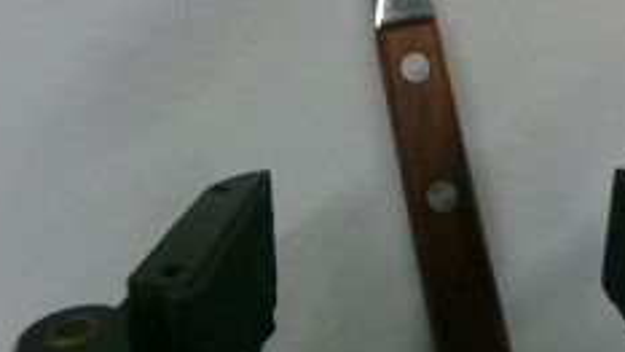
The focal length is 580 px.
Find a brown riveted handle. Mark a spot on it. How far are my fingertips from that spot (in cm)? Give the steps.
Where the fingertips would meet: at (446, 208), depth ≈ 11.4 cm
Brown riveted handle: at (457, 283), depth ≈ 11.8 cm
Forward = object depth − fingertip depth = 11.8 − 11.4 = 0.4 cm
Right of the fingertips ≈ 0.3 cm
Down from the fingertips ≈ 1.5 cm
Distance = √(forward² + right² + down²) = √(0.4² + 0.3² + 1.5²) = 1.6 cm
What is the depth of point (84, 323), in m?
0.063
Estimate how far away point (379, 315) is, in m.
0.126
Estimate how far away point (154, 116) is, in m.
0.128
